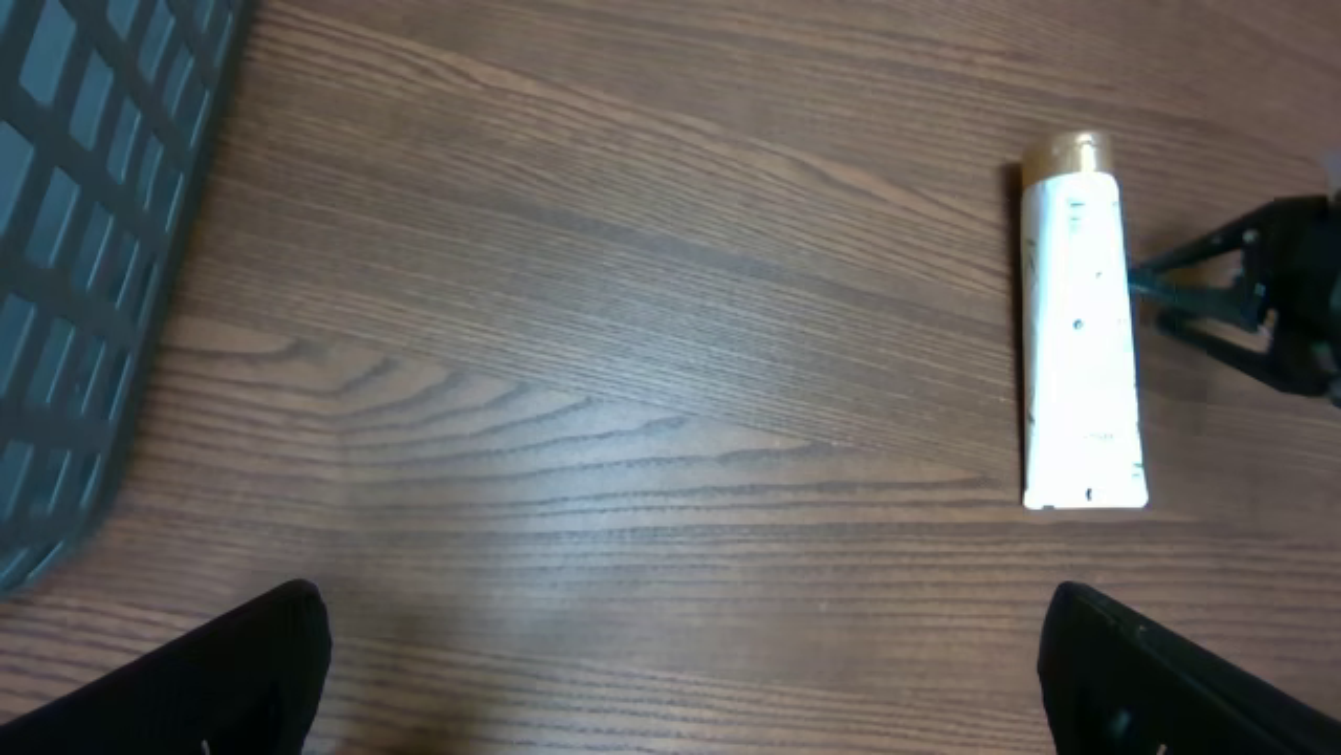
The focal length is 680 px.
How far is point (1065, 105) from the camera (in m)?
0.44
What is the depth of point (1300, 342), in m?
0.32
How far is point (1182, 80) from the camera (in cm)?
47.6
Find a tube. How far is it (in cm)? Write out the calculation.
Pixel: (1082, 420)
Opposite edges: (1085, 133), (1085, 506)
Span in the image = 506 − 133 = 373 px
Physical span ≈ 21.1 cm
Distance = focal length × physical span / span in the image = 680 × 21.1 / 373 = 38.5 cm
